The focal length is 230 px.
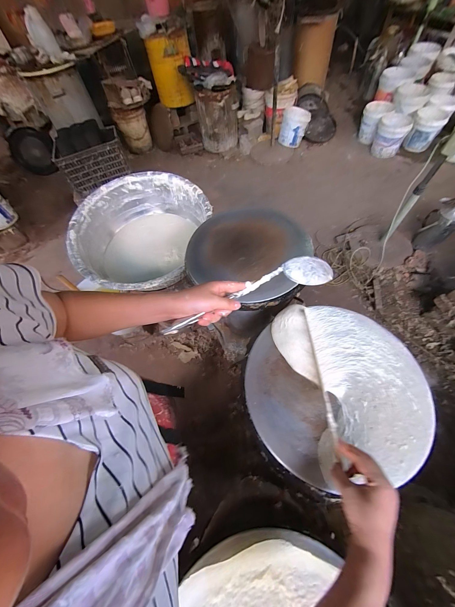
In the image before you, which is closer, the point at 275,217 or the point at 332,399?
the point at 332,399

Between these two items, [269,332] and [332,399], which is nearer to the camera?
[332,399]

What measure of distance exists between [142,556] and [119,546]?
0.087 feet

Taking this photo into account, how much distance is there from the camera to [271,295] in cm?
60.0

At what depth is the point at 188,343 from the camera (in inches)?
56.33

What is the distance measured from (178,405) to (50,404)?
117.2 cm

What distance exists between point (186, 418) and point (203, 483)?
11.76 inches

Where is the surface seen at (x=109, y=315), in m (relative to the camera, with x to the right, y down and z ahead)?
(-0.189, 0.019, 0.374)

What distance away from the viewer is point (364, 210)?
1.793 meters

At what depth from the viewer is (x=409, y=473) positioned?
386mm

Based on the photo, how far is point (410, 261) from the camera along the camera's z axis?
1.492m

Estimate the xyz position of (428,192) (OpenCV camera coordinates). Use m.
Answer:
(1.699, -0.935, 1.892)

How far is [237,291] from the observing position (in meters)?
0.412

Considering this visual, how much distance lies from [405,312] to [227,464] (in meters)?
1.329

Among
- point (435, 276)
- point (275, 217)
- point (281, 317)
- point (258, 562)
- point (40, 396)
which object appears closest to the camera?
point (40, 396)

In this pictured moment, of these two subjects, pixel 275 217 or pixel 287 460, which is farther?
pixel 275 217

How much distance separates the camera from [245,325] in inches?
28.94

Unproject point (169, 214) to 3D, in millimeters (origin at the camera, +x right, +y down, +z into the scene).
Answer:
(-281, -435, 1139)

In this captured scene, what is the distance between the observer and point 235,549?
350 mm

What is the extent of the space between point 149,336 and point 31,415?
1349 millimetres

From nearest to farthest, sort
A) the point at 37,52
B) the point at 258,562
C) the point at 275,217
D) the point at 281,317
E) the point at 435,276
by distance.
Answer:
1. the point at 258,562
2. the point at 281,317
3. the point at 275,217
4. the point at 435,276
5. the point at 37,52

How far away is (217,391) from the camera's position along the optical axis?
4.199ft

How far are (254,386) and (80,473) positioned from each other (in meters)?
0.343
